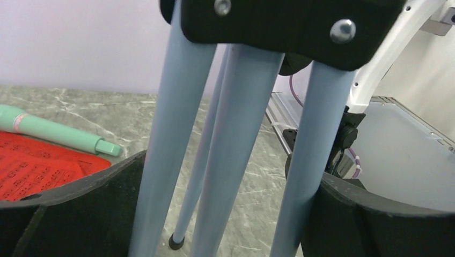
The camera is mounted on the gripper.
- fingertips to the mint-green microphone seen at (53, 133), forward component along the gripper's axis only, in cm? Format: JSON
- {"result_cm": 15}
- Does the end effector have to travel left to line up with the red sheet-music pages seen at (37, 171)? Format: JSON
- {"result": true}
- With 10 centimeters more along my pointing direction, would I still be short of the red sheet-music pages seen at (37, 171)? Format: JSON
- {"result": false}
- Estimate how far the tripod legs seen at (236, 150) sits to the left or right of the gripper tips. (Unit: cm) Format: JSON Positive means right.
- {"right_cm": 1}
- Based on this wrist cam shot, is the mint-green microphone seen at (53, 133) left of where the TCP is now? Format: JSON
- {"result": true}
